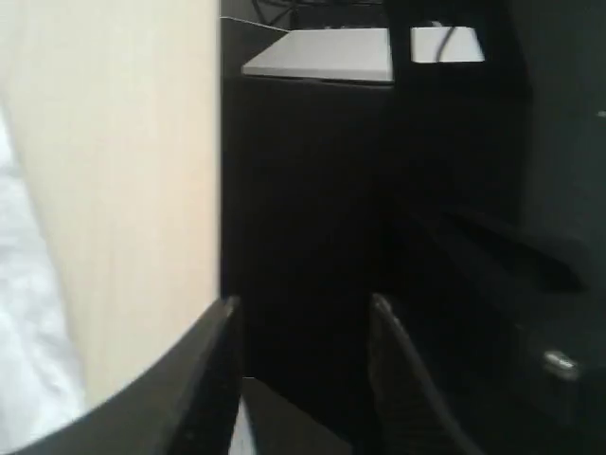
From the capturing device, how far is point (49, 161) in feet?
0.431

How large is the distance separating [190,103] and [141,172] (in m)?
0.025

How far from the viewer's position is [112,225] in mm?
137

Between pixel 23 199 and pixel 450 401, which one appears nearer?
pixel 450 401

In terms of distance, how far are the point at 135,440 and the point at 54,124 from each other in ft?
0.326

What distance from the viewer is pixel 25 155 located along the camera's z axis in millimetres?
130

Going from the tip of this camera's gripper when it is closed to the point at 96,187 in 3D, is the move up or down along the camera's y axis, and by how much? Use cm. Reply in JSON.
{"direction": "up", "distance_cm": 3.7}

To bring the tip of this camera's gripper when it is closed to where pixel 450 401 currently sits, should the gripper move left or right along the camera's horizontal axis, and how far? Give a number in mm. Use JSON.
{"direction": "right", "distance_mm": 21}

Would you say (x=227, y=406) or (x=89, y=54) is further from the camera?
(x=89, y=54)

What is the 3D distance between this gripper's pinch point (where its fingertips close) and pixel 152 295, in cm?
5.2

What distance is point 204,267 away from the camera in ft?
0.473

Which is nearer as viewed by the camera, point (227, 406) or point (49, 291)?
point (227, 406)

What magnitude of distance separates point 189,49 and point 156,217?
50 millimetres

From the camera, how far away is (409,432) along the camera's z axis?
3.39 inches

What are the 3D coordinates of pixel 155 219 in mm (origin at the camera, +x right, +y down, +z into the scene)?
(-44, 4, 140)

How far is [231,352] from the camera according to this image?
0.102 meters

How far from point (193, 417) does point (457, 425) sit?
1.52 inches

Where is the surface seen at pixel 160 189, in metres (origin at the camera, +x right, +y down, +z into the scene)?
(-0.042, -0.005, 0.139)

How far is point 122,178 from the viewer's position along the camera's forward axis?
0.448 feet

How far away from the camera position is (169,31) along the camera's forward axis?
5.33 inches

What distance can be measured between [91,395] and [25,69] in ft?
0.313

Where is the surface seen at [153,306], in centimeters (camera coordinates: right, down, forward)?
(-4.5, 3.0, 14.3)

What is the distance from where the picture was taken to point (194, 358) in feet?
0.282

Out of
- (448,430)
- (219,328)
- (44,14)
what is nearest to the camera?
(448,430)

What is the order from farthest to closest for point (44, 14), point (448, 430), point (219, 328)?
point (44, 14), point (219, 328), point (448, 430)

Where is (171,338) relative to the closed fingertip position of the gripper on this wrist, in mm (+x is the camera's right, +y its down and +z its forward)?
(-42, 9, 25)

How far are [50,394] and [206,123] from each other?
0.301 feet
